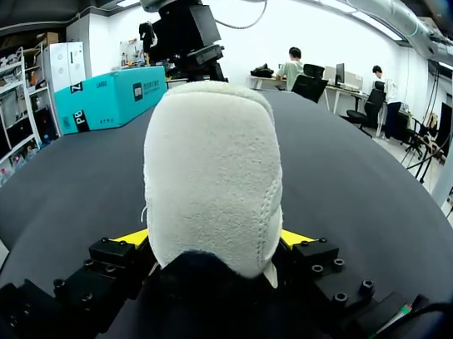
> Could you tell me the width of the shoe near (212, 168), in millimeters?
About 59 millimeters across.
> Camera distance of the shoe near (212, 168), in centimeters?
About 6.7 centimeters.
